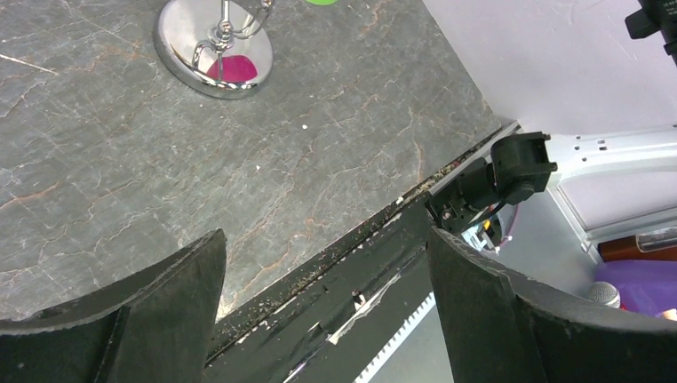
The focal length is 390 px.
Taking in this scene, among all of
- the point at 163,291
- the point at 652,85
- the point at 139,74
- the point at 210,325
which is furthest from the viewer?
the point at 652,85

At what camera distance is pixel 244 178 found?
44.1 centimetres

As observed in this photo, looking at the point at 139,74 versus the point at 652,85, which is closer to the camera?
the point at 139,74

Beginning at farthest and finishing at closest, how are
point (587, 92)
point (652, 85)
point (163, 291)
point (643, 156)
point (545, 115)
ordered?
point (545, 115), point (587, 92), point (652, 85), point (643, 156), point (163, 291)

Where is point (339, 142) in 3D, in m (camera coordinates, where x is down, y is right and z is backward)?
(-0.069, 0.002, -0.542)

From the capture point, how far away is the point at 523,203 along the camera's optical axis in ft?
2.43

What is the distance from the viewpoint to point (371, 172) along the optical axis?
0.55 meters

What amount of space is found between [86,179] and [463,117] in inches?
24.60

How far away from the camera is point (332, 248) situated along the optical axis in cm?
47.4

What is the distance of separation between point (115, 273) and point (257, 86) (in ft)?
0.90

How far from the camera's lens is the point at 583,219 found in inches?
32.73

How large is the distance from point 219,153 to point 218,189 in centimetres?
4.5

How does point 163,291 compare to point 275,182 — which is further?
point 275,182

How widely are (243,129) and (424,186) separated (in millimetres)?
295

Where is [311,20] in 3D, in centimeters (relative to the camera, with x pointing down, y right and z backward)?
(-26.8, -4.3, -60.1)

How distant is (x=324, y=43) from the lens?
23.59 inches

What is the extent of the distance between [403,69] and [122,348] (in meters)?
0.68

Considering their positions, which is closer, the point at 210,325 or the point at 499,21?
the point at 210,325

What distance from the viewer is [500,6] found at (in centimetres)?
76.6

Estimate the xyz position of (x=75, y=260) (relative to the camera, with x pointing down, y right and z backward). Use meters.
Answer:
(0.060, -0.227, -0.326)

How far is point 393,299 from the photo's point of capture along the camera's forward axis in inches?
19.32

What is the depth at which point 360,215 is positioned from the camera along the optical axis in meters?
0.52

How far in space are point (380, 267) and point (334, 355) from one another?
12.8 cm
